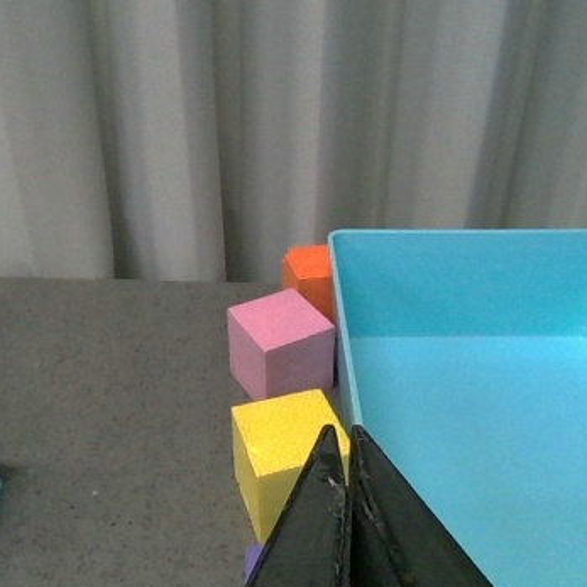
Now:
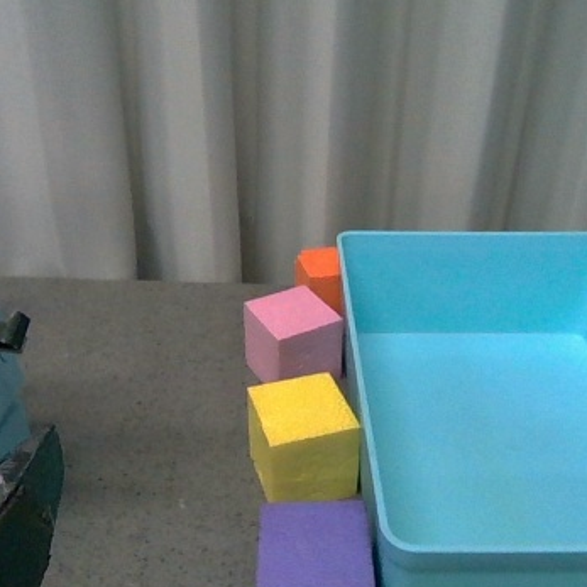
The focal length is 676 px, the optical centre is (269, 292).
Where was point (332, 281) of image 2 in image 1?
[322, 283]
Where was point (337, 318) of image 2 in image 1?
[328, 326]
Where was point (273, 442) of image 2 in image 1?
[259, 471]
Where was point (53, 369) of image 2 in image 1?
[22, 381]
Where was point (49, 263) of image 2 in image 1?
[20, 262]
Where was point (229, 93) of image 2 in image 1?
[210, 80]
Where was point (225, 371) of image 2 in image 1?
[208, 380]
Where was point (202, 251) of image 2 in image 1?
[183, 249]
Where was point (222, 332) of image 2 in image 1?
[205, 337]
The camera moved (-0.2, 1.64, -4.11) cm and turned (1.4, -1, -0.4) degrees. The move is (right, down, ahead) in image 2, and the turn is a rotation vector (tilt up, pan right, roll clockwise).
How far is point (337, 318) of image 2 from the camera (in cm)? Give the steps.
In image 1: (328, 326)
Lens distortion: small
Without the rotation = (328, 326) rotated by (-1.4, 1, 0.4) degrees = (340, 343)
Parallax in y = 343 - 318 = 25 px
Pixels from centre = 343 - 292 = 51 px
Depth = (focal length * move down - pixels from centre * move ahead) / parallax = (676 * 1.64 - 51 * (-4.11)) / 25 = (1108.64 - (-209.61)) / 25 = 1318.25 / 25 = 52.7 cm
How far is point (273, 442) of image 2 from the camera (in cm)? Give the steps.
In image 1: (259, 471)
Lens distortion: small
Without the rotation = (259, 471) rotated by (-1.4, 1, 0.4) degrees = (269, 489)
Parallax in y = 489 - 442 = 47 px
Pixels from centre = 489 - 292 = 197 px
Depth = (focal length * move down - pixels from centre * move ahead) / parallax = (676 * 1.64 - 197 * (-4.11)) / 47 = (1108.64 - (-809.67)) / 47 = 1918.31 / 47 = 40.8 cm
